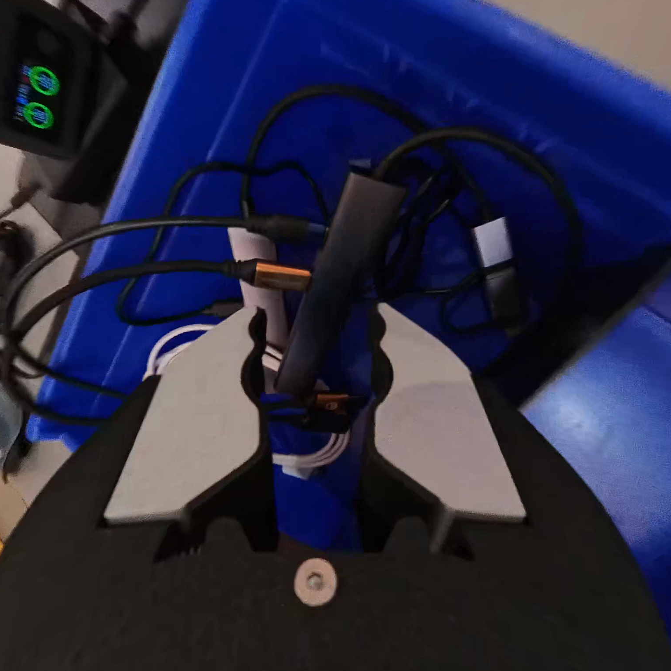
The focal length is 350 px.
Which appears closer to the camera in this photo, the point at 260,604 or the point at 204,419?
the point at 260,604

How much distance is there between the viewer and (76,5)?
0.667ft

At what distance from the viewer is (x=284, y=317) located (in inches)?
7.10

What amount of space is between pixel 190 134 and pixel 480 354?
0.158 m

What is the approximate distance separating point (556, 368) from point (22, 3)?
0.924ft

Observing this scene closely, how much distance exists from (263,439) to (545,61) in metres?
0.098

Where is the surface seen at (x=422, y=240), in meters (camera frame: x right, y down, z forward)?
(0.039, -0.043, 0.163)

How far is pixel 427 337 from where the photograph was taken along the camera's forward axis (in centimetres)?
10.7

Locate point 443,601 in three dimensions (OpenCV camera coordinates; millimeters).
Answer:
(14, 35, 48)

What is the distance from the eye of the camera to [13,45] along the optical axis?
170 mm

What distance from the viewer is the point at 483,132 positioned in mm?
98

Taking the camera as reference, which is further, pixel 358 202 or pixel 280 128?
pixel 280 128

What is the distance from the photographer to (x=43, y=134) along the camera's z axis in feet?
0.650

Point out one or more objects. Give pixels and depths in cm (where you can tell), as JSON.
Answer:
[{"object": "gold plug", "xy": [281, 277], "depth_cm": 13.4}, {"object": "blue bin", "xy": [470, 105], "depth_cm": 10.5}, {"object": "black plug", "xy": [278, 227], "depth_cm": 11.8}, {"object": "silver adapter", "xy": [493, 247], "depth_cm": 15.2}, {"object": "white cable", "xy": [310, 457]}, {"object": "hub", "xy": [340, 274], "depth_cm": 13.2}]

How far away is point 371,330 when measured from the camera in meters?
0.120

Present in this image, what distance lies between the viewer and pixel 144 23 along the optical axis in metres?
0.221

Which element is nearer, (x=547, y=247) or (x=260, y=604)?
(x=260, y=604)

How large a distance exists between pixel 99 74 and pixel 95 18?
0.044 metres
